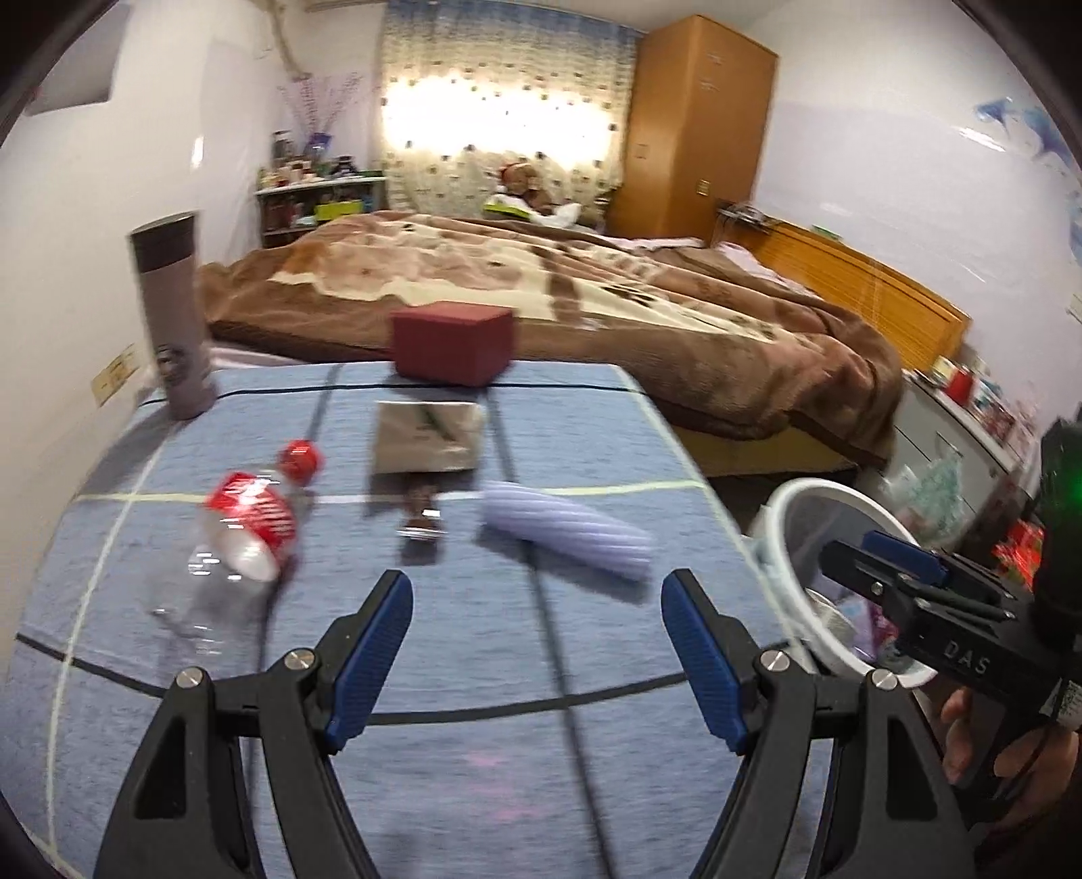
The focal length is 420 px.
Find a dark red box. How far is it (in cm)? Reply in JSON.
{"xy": [452, 343], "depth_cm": 36.2}
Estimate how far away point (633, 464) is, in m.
0.342
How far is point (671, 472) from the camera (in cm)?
33.9
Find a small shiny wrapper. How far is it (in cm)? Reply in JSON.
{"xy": [419, 516], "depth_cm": 25.2}
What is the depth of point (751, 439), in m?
0.737
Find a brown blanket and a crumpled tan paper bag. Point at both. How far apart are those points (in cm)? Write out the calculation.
Brown blanket: pixel (608, 284), depth ~ 96.2 cm
Crumpled tan paper bag: pixel (427, 436), depth ~ 27.7 cm
Difference in the image plane ~ 50.8 cm
Depth difference = 96.2 - 27.7 = 68.5 cm
Straight-line distance = sqrt(difference in the image plane**2 + depth difference**2) = sqrt(50.8**2 + 68.5**2) = 85.3 cm
